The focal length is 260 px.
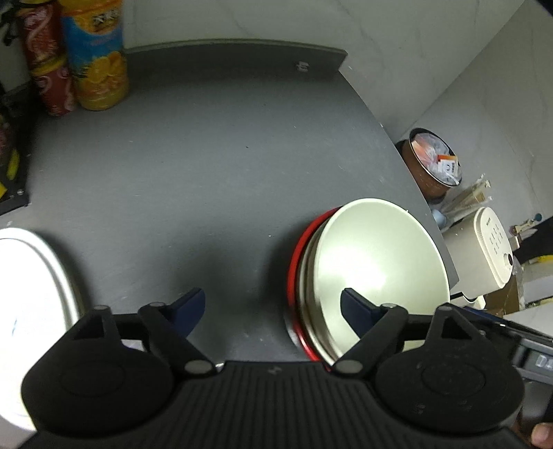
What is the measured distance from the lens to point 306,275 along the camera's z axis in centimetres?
16.9

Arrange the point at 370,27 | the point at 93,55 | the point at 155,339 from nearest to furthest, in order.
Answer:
the point at 155,339, the point at 93,55, the point at 370,27

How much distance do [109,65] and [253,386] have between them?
0.36 meters

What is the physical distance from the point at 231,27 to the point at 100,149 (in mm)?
282

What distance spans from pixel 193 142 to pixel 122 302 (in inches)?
8.14

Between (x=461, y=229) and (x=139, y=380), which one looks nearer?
(x=139, y=380)

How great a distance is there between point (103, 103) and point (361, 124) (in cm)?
42.0

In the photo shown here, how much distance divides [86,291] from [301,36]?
522 mm

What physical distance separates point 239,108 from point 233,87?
54 millimetres

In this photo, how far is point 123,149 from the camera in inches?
10.56

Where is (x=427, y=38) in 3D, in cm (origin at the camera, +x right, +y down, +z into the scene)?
(39.0, -49.1, 43.6)

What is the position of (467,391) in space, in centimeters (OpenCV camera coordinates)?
(4.6, 3.9, 3.9)

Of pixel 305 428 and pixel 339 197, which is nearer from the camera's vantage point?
pixel 305 428

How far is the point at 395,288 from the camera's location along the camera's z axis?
9.10 inches

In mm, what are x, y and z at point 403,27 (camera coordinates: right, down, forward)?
(293, -463, 394)

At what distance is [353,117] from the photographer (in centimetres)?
41.8

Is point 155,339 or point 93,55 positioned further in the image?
point 93,55

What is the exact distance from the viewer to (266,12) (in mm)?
313

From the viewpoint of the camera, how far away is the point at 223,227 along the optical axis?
0.884 ft

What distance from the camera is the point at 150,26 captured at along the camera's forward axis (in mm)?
260

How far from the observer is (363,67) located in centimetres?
51.0

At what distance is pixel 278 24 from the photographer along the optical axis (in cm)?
34.3

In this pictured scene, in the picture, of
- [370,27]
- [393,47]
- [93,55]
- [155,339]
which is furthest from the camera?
[393,47]
